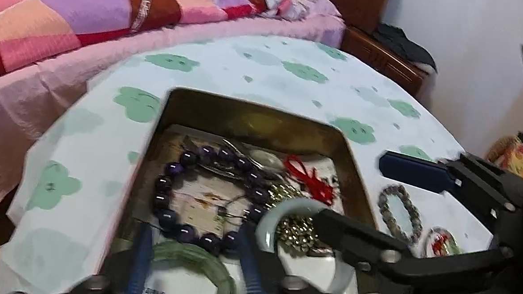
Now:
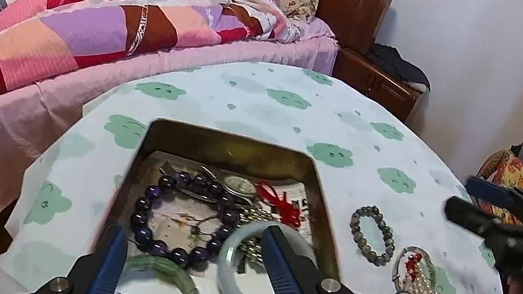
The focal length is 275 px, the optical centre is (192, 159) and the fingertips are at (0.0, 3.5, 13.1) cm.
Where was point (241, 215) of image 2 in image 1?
[271, 193]
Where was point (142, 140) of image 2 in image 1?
[160, 111]
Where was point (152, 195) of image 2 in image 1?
[173, 173]
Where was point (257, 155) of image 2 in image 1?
[282, 128]
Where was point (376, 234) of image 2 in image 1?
[403, 214]
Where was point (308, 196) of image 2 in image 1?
[338, 173]
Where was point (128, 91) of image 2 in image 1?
[137, 63]
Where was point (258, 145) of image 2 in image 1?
[285, 116]
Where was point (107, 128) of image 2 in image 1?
[116, 101]
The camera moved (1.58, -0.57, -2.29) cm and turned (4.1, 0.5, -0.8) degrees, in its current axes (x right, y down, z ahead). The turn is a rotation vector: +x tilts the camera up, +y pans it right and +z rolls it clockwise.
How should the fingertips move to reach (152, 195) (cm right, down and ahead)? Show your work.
In image 1: (173, 173)
Lens distortion: too large to triangulate
Estimated depth ≈ 20.7 cm
Right of the camera = (x − centre x) × depth / focal length = (152 − 192) × 20.7 / 275 = -3.0 cm
Down from the camera = (y − centre y) × depth / focal length = (195 − 159) × 20.7 / 275 = 2.7 cm
From the fingertips = (right, down, depth) − fingertips = (-3.0, 2.7, 20.7) − (0.0, 3.5, 13.1) = (-3.0, -0.8, 7.6) cm
Is that point where the fingertips would close? no
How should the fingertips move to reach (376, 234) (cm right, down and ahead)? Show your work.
In image 1: (403, 214)
Lens distortion: too large to triangulate
Estimated depth ≈ 22.1 cm
Right of the camera ≈ 18.2 cm
Down from the camera ≈ 7.4 cm
From the fingertips = (right, down, depth) − fingertips = (18.2, 7.4, 22.1) − (0.0, 3.5, 13.1) = (18.2, 3.9, 9.0) cm
Is that point where the fingertips would close? no
